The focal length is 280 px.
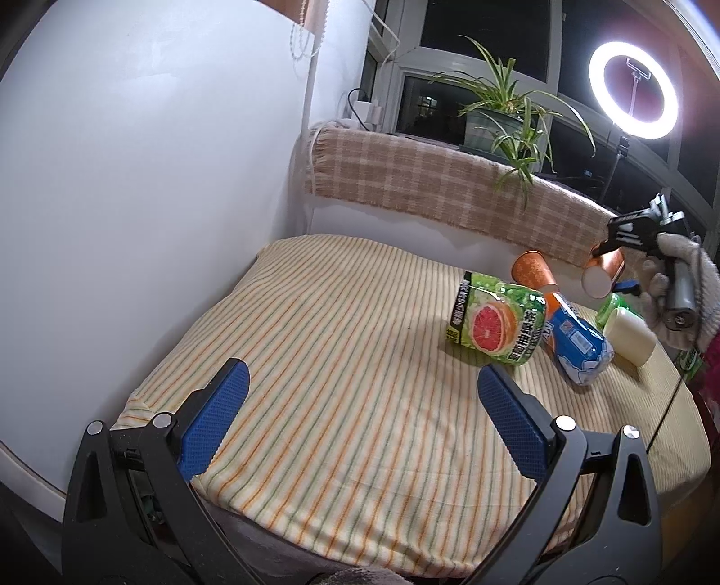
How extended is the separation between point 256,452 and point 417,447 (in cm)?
12.0

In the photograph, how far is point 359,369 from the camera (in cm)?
24.7

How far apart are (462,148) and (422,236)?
0.24 meters

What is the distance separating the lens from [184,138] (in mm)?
223

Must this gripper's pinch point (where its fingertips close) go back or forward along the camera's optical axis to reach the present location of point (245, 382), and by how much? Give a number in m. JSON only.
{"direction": "back", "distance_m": 0.029}

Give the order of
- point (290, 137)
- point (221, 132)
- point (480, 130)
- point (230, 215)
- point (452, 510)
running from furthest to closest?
1. point (480, 130)
2. point (290, 137)
3. point (230, 215)
4. point (221, 132)
5. point (452, 510)

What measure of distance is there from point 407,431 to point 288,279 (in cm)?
23.9

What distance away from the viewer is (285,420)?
0.19m

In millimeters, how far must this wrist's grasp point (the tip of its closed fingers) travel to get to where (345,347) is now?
141

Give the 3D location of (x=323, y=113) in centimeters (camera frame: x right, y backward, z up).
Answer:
(-7.9, -50.0, 36.1)

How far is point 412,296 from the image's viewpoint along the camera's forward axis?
14.55 inches

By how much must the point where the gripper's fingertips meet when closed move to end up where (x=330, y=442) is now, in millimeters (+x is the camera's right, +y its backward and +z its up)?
(-22, -48, -80)

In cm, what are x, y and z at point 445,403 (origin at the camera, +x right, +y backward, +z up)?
(7.6, -22.6, -10.7)

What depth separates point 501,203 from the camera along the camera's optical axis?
437mm

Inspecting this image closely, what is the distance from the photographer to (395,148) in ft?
1.45

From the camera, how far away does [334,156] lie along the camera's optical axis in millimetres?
475

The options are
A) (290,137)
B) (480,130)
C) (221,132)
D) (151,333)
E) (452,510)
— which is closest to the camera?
(452,510)

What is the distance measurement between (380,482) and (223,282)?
0.34 m

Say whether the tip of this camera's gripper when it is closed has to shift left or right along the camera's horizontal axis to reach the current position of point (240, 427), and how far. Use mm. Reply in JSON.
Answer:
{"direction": "left", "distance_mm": 89}

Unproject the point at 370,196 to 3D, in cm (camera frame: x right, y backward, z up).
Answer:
(1.7, -49.8, 16.4)

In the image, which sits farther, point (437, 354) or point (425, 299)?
point (425, 299)

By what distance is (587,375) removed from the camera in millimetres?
225

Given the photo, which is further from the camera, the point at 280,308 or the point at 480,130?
the point at 480,130

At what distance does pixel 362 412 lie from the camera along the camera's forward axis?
0.21 m

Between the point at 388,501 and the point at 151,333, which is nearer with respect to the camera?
the point at 388,501

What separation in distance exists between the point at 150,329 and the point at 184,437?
0.27m

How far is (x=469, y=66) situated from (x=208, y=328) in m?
1.30
